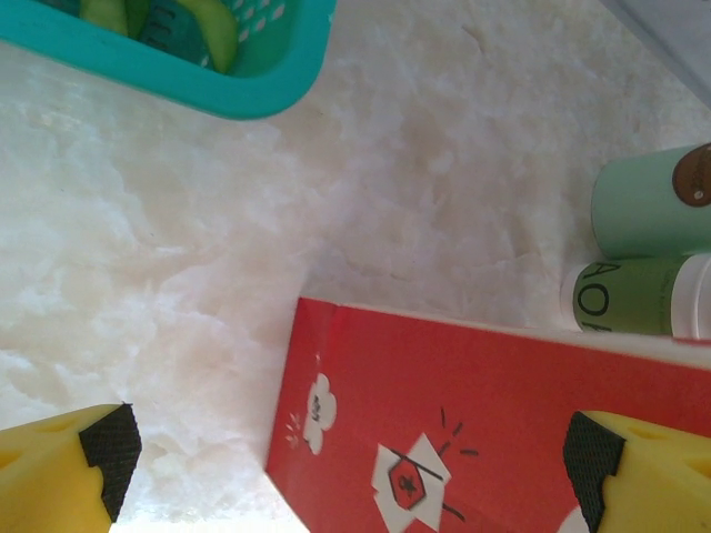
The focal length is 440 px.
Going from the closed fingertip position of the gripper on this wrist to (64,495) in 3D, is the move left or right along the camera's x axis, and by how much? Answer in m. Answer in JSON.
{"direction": "left", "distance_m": 0.049}

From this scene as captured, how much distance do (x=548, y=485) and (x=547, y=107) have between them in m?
0.343

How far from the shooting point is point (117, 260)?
0.726 ft

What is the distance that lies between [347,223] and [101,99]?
0.494 ft

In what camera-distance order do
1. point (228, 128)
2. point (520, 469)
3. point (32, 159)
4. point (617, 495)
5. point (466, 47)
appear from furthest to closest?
point (466, 47) > point (228, 128) > point (32, 159) > point (520, 469) > point (617, 495)

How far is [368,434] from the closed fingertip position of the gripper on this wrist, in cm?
10.4

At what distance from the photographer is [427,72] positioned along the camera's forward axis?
311mm

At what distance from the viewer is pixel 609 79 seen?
416 millimetres

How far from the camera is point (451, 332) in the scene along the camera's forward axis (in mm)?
164

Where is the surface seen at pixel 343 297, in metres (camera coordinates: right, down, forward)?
(-0.003, 0.017, 0.285)

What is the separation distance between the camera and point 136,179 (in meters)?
0.224

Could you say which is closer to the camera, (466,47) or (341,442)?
(341,442)

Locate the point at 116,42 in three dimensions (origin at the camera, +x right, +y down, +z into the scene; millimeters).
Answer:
(-68, -66, 126)

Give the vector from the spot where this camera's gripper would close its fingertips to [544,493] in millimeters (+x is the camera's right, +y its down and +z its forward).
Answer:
(55, 29, 29)

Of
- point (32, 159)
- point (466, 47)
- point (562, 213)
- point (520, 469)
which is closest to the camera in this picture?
point (520, 469)

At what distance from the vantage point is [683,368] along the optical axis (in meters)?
0.098

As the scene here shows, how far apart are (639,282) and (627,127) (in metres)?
0.187

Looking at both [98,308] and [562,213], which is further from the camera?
[562,213]

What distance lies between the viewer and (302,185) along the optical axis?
0.269m

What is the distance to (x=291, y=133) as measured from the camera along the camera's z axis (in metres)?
0.264

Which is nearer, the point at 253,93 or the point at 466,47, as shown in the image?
the point at 253,93

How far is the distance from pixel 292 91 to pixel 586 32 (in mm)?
374

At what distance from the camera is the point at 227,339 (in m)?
0.249

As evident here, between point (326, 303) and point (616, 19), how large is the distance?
1.371 ft

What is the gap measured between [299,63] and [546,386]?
0.439 feet

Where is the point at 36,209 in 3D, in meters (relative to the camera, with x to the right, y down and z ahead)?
(-0.147, -0.029, 0.204)

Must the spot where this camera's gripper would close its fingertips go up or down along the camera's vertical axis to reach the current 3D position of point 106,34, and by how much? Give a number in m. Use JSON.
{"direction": "up", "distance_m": 0.102}
